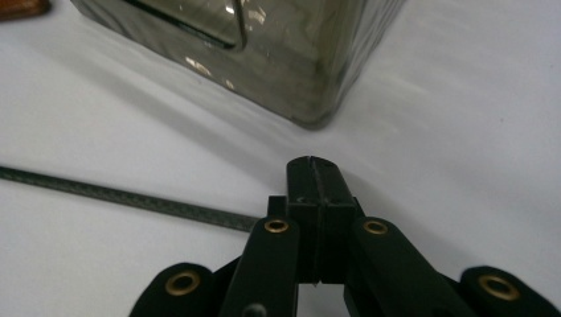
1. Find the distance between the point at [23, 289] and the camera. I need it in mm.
Looks like 101 millimetres.
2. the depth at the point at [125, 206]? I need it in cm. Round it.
Close to 11 centimetres.
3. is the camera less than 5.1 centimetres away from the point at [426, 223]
No.
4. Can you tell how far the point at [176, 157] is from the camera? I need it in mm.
Looks like 119 millimetres.
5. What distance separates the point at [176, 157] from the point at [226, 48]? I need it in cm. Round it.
About 5 centimetres.
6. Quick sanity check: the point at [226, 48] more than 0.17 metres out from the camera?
No.
